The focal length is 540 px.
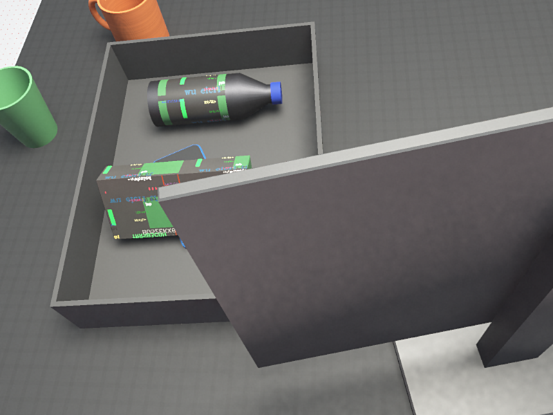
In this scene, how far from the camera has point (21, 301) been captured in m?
0.665

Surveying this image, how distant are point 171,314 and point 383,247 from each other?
33.8 cm

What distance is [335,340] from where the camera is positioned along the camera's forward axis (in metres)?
0.476

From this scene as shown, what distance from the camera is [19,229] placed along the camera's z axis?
0.721 metres

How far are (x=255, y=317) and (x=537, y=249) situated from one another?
0.204 metres

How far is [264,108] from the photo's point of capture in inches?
30.38

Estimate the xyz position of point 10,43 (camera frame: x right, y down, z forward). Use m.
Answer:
(-1.120, -0.692, 2.258)

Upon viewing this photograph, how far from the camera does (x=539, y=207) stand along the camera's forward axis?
0.315 meters

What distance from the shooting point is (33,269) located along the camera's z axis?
2.252 feet

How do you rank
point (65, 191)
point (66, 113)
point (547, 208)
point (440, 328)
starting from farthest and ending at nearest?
point (66, 113) → point (65, 191) → point (440, 328) → point (547, 208)

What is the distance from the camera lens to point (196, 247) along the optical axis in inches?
11.40

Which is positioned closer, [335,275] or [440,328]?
[335,275]

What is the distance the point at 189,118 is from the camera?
736 millimetres

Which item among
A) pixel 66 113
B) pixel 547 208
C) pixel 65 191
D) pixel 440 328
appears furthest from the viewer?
pixel 66 113

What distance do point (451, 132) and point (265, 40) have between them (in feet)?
1.864

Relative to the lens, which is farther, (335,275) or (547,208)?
(335,275)

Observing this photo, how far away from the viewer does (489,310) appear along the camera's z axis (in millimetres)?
475

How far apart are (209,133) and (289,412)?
15.42 inches

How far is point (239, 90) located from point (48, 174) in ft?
0.986

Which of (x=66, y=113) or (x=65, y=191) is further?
(x=66, y=113)

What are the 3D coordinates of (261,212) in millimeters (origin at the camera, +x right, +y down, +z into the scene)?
(-7, 3, 270)

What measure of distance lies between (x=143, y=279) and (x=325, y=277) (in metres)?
0.363

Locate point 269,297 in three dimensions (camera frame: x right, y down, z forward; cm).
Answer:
(-0.5, 6.1, 36.6)
